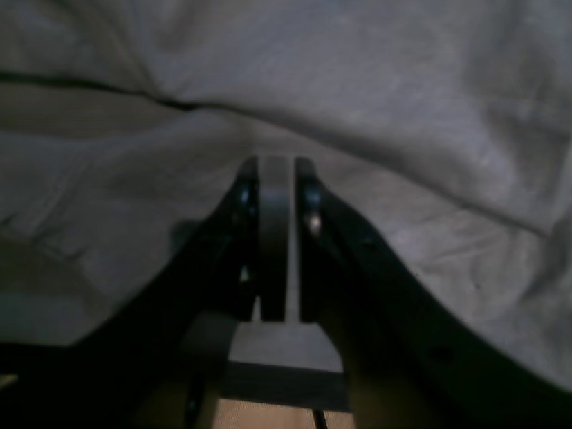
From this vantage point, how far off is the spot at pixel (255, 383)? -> 16.9cm.
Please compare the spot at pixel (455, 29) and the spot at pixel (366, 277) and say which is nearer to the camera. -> The spot at pixel (366, 277).
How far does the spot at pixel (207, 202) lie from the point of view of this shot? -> 14.4cm.
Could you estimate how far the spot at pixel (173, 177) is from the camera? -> 14.1cm.
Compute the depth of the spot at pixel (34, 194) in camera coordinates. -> 14.1cm.
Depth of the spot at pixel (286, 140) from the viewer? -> 14.8cm.
